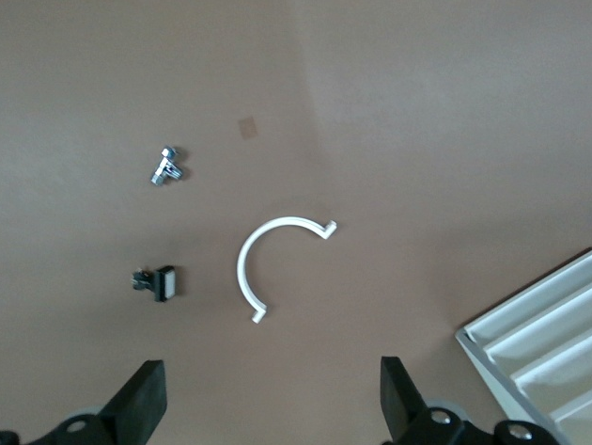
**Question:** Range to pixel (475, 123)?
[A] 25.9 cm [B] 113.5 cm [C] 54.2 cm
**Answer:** C

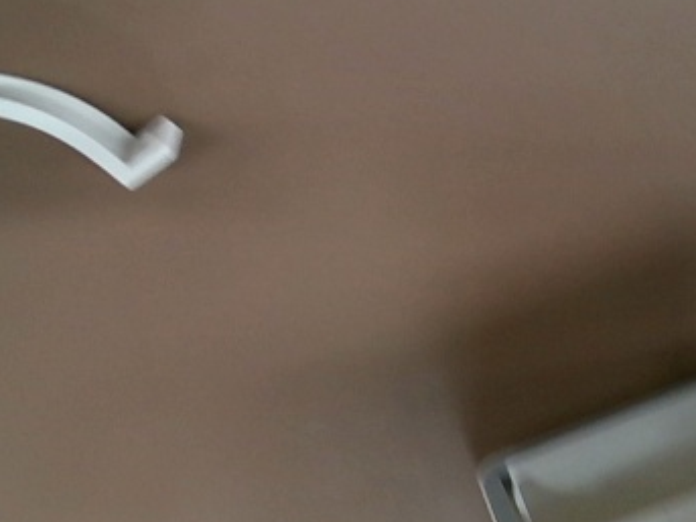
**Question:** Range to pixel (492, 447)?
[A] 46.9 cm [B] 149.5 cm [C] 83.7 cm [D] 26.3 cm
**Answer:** A

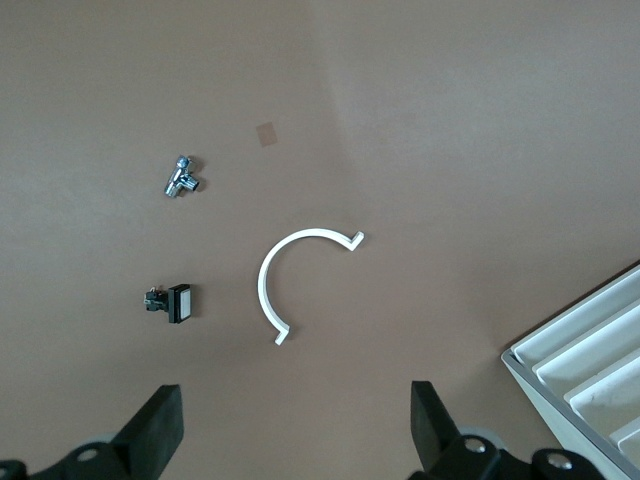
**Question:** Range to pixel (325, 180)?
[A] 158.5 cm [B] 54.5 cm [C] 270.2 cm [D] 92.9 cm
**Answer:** B

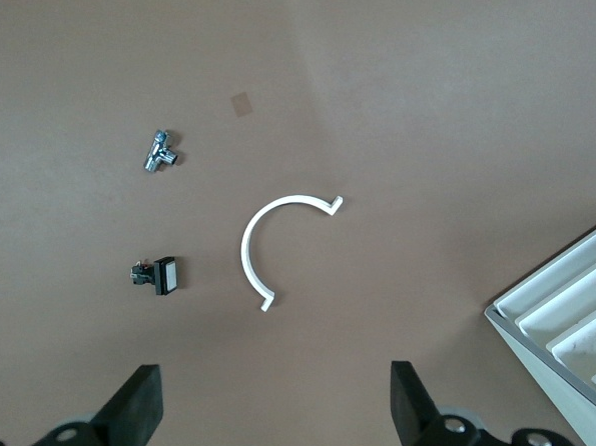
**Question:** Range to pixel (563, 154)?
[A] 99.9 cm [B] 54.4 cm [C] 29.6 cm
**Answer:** B

